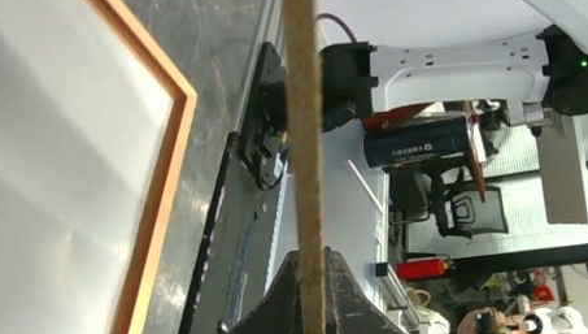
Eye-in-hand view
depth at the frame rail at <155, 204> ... 47 centimetres.
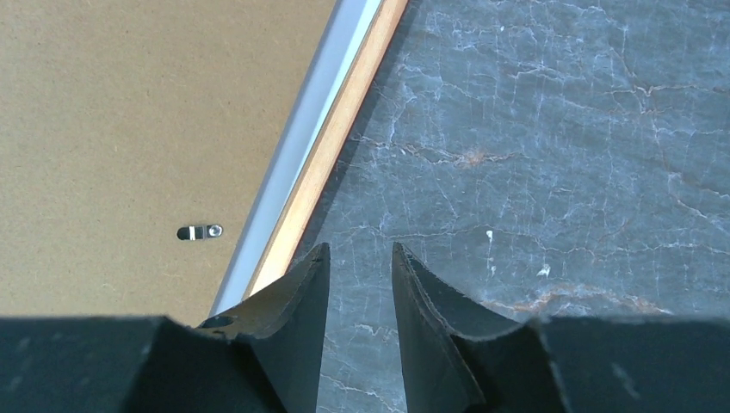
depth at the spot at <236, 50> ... 21 centimetres.
